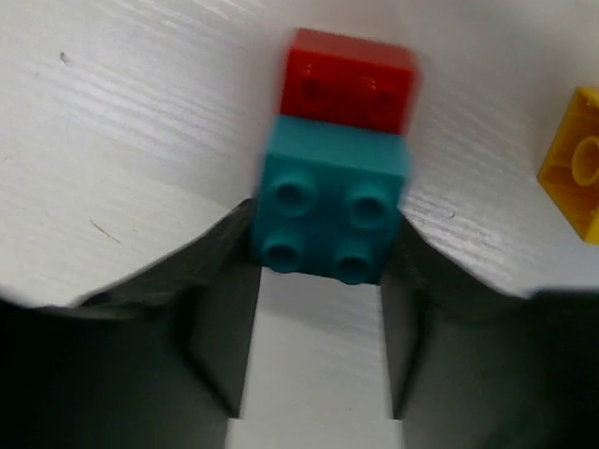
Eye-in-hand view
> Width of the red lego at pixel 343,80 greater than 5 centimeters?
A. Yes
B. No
B
